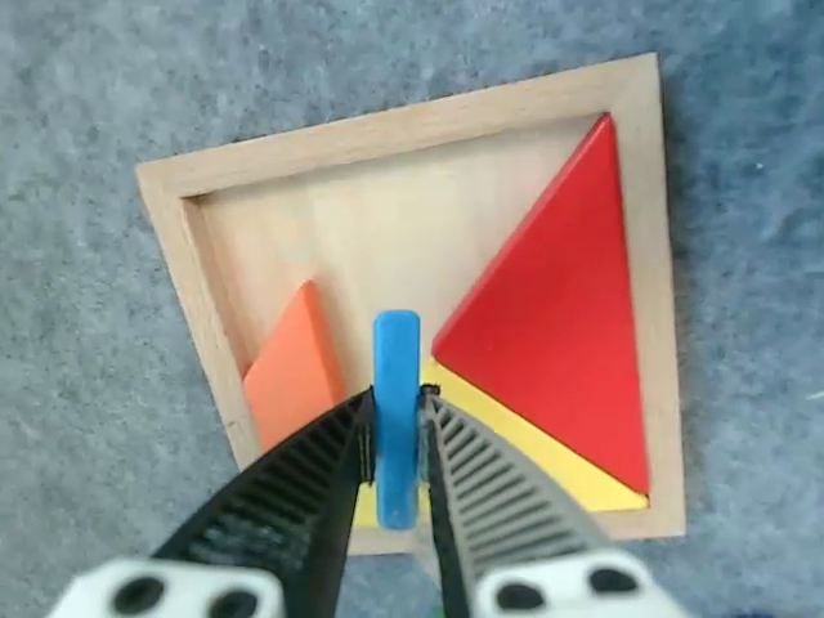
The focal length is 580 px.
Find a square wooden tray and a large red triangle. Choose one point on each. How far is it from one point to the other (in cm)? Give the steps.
Square wooden tray: at (412, 128), depth ≈ 13.0 cm
Large red triangle: at (560, 308), depth ≈ 13.6 cm
Gap in the image plane ≈ 5.3 cm
Depth gap = 13.6 - 13.0 = 0.6 cm
Straight-line distance = sqrt(gap in the image plane^2 + depth gap^2) = sqrt(5.3^2 + 0.6^2) = 5.3 cm
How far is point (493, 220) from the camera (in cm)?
14.0
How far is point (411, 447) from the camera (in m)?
0.123
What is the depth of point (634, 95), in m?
0.120
